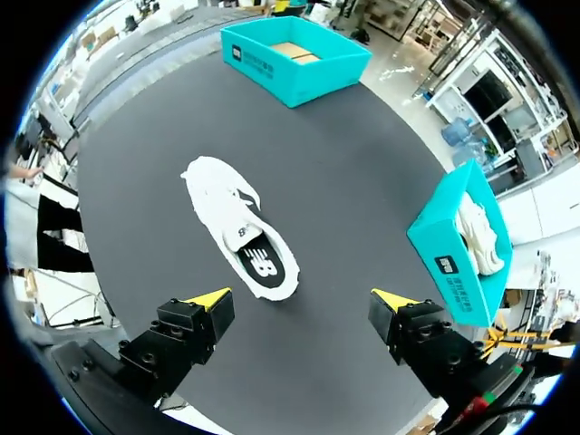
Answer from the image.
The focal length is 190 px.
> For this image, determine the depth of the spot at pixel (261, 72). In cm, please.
37.7 centimetres.
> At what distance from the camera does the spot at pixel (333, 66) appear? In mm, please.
346 millimetres.
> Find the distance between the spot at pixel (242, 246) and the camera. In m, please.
0.293 metres.
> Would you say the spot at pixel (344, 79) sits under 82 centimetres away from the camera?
Yes.
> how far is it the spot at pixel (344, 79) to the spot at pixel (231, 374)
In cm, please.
79.3 centimetres.
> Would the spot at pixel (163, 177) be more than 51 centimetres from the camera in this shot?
No.
